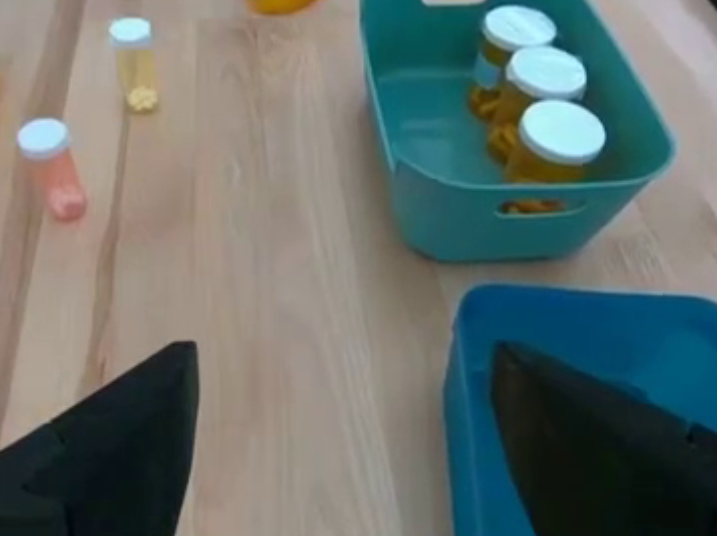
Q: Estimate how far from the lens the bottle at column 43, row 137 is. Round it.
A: About 35 centimeters from the camera.
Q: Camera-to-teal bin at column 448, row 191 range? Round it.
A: About 32 centimeters from the camera.
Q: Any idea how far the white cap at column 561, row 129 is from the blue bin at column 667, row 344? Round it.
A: Estimated: 12 centimeters.
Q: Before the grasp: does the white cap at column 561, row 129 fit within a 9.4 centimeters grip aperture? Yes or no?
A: Yes.
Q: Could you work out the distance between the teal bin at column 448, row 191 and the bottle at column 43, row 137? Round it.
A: It's about 22 centimeters.
